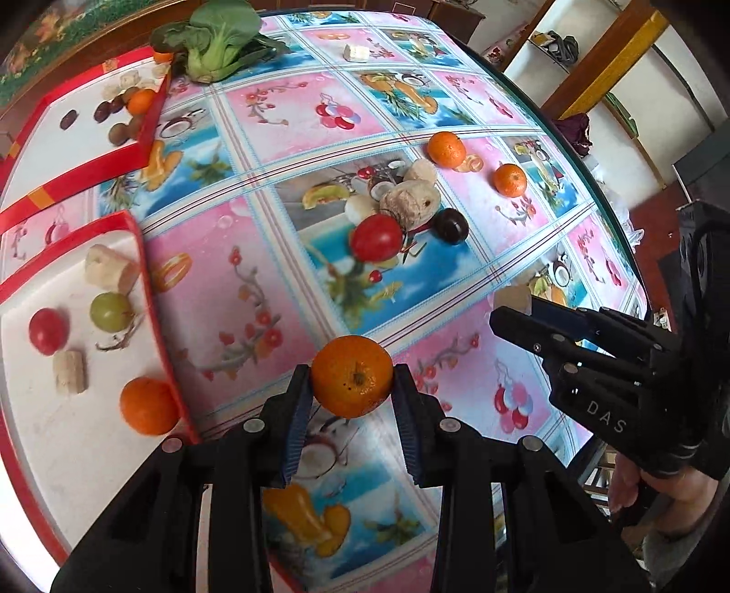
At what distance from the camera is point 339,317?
0.18m

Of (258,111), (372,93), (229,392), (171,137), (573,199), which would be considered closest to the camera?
(229,392)

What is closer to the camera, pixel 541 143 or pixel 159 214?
pixel 159 214

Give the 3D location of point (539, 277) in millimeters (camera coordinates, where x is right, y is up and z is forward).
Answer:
(183, 21, 228)

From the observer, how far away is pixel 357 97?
9.55 inches

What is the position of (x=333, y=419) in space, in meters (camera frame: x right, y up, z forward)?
(-0.011, -0.073, 0.159)

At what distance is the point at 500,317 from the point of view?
150 millimetres

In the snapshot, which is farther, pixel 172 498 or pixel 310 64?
pixel 310 64

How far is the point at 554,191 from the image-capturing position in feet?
0.92

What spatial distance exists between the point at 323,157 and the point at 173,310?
6.41 inches

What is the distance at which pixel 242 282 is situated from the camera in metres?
0.17

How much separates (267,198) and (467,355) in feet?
0.60

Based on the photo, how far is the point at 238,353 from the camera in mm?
159

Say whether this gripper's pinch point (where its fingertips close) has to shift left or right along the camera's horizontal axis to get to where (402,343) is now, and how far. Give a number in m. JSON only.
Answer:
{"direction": "right", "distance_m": 0.034}

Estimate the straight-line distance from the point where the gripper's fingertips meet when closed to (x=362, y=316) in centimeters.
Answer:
5.6

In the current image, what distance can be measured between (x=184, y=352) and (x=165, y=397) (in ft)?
0.13

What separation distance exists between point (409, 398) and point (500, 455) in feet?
0.12

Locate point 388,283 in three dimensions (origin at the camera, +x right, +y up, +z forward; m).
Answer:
(0.026, 0.011, 0.192)

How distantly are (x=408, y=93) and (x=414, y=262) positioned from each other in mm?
230

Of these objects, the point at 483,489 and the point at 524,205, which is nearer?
the point at 483,489

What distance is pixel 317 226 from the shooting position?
0.629 feet

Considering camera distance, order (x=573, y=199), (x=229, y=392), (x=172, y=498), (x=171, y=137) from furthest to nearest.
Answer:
(x=573, y=199), (x=171, y=137), (x=229, y=392), (x=172, y=498)

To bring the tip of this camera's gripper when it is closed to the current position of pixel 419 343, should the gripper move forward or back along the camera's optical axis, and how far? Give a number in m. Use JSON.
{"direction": "forward", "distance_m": 0.054}

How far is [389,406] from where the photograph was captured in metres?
0.17

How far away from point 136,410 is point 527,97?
66.9 cm

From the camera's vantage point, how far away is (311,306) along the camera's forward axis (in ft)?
0.58

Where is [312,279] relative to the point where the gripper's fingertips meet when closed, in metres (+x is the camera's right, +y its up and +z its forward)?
(-0.025, 0.048, 0.051)
